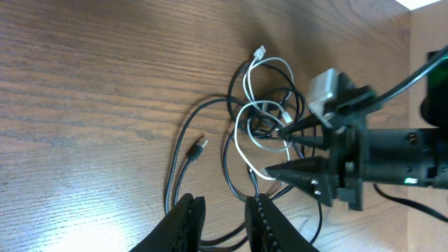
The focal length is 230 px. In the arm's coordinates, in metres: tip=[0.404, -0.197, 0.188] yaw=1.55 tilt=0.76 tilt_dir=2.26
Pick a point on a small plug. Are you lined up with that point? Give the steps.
Small plug: at (197, 149)
Spot straight below the gripper: (122, 157)
Offset right in the image ≈ 0.088 m
Offset up in the image ≈ 0.006 m
Image right, in the arm's axes = (cos(yaw), sin(yaw)) = (cos(1.55), sin(1.55)) = (0.021, 1.000)
Image up, in the arm's axes = (-sin(yaw), cos(yaw)) = (-1.000, 0.021)
Move = offset right · image right + offset up · image up = 0.088 · (0.021, 1.000) + 0.006 · (-1.000, 0.021) = (-0.004, 0.088) m
Goal = tip + move = (0.404, -0.197) + (-0.004, 0.088) = (0.400, -0.109) m
Length of the move = √((-0.004)² + 0.088²) = 0.088 m
Lined up (within 0.02 m)? 0.088 ≥ 0.02, so no
